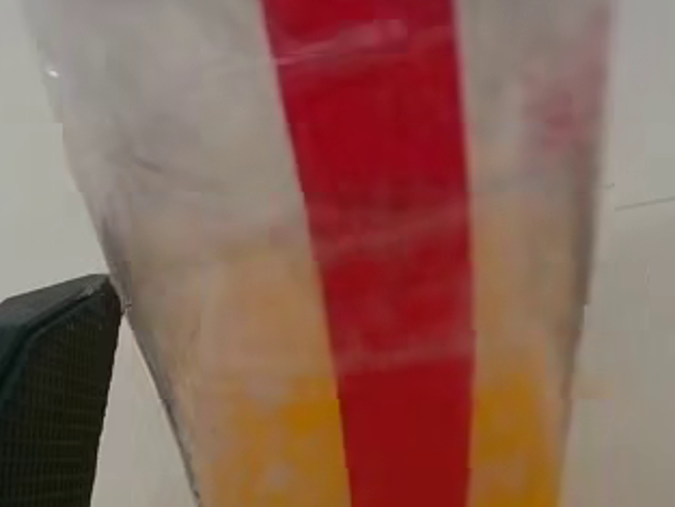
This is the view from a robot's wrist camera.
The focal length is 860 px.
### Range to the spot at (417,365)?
8.0 cm.

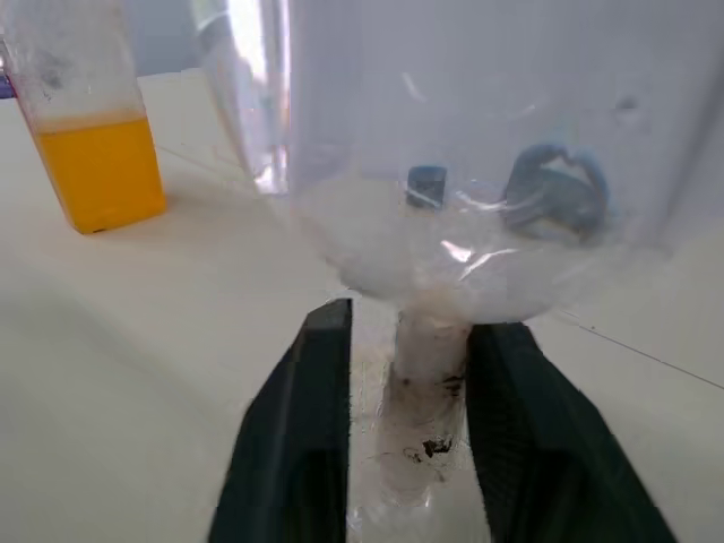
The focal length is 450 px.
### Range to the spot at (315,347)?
7.3 cm.

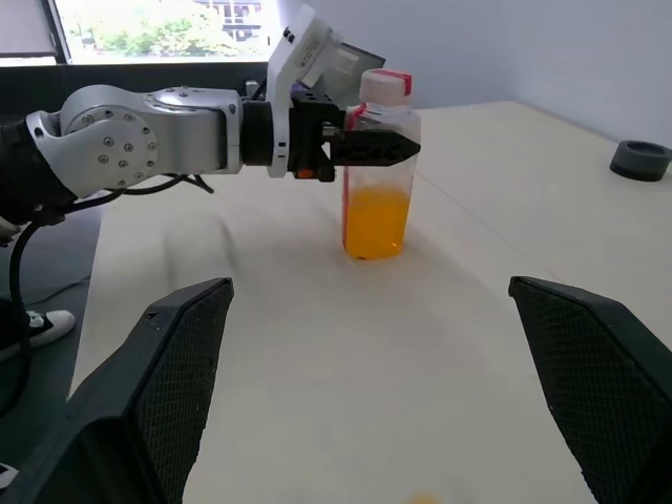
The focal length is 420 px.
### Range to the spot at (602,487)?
7.0 cm.

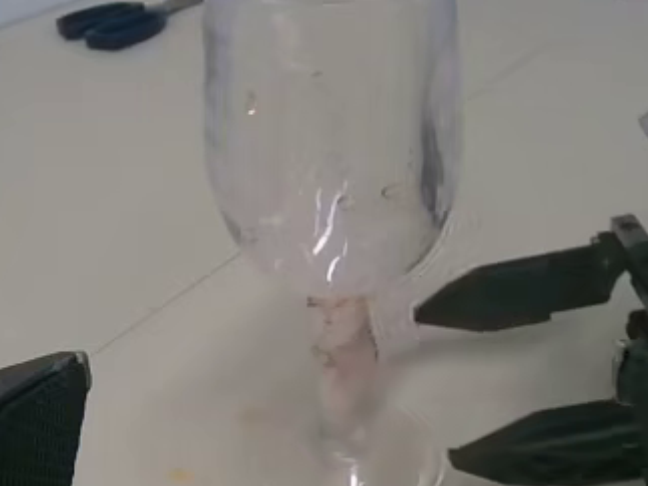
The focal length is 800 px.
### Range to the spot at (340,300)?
22.5 cm.

